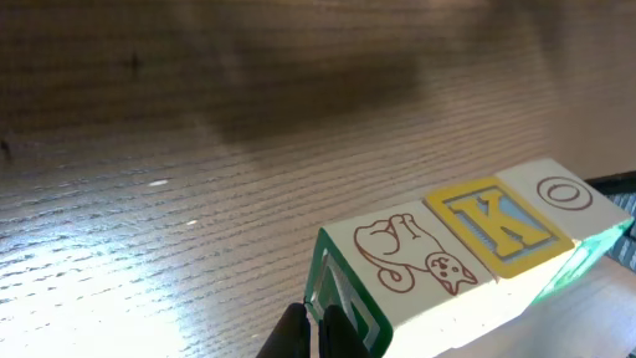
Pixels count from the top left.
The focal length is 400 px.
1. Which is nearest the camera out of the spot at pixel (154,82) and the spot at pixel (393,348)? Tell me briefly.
Going with the spot at pixel (393,348).
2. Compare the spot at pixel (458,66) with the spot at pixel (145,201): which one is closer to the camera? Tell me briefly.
Going with the spot at pixel (145,201).
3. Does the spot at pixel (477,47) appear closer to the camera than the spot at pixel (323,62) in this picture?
No.
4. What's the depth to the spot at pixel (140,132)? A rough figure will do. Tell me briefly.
The camera is 0.12 metres from the spot at pixel (140,132).
